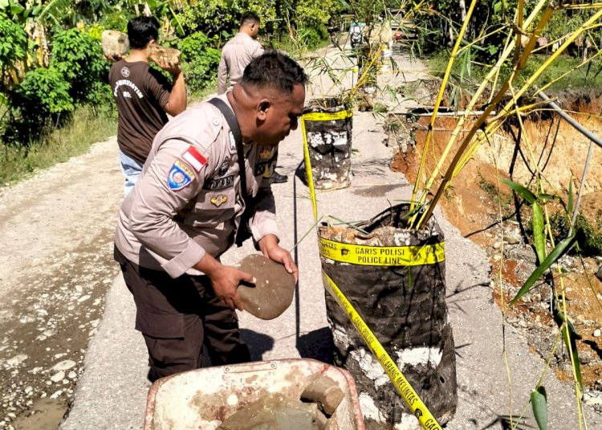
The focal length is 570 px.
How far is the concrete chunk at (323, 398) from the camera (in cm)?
231.4
